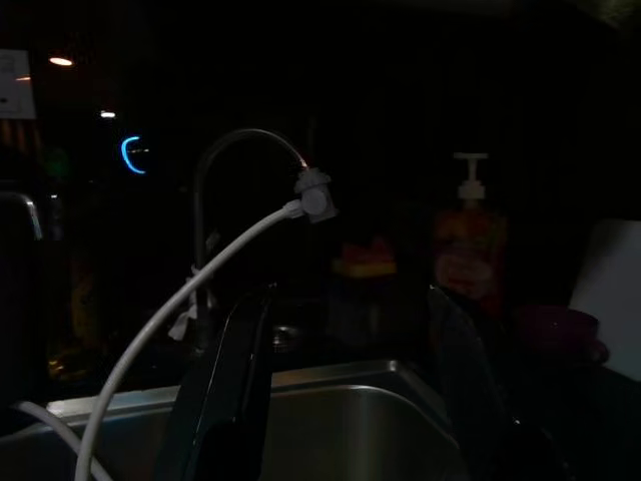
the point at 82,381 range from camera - 48 cm.
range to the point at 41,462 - 43 cm.
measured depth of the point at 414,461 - 46 cm.
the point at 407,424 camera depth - 48 cm.
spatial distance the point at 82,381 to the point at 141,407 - 8 cm.
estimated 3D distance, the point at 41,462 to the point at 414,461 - 41 cm.
